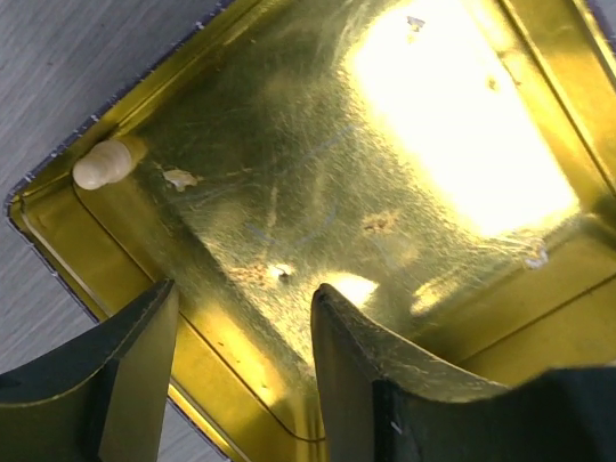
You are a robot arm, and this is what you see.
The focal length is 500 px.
Can you tell how far the surface at (528, 18) is from the camera (centimeters)?
17.7
What's the z-distance of the surface at (307, 246) from the camera (centimeters)?
20.5
Straight-line distance, the surface at (528, 18) to the surface at (371, 387) (centimeters)?
15.5
